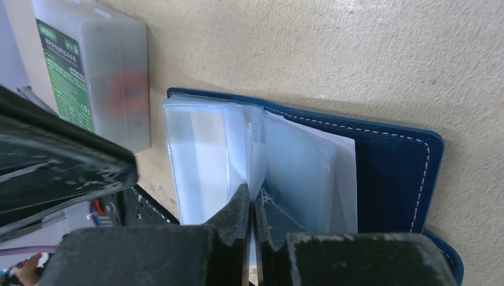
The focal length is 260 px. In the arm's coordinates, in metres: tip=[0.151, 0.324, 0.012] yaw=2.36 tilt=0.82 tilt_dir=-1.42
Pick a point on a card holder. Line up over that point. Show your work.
Card holder: pixel (397, 150)
Where the gripper would land: (262, 187)
Gap right in the picture: about 0.067 m
Gap up in the picture: about 0.043 m
Picture right, in the arm's axes = (cos(yaw), sin(yaw)) = (cos(2.36), sin(2.36)) = (-0.710, 0.704)
Picture up, in the arm's axes = (-sin(yaw), cos(yaw)) = (-0.704, -0.710)
Move = gap right * picture right + gap up * picture up = 0.067 * (-0.710, 0.704) + 0.043 * (-0.704, -0.710) = (-0.078, 0.017) m
Target = tip + move = (0.151, 0.324) + (-0.078, 0.017) = (0.073, 0.341) m
Length of the move = sqrt((-0.078)^2 + 0.017^2) = 0.080 m
Lined up to begin with (within 0.02 m)? 0.080 >= 0.02, so no
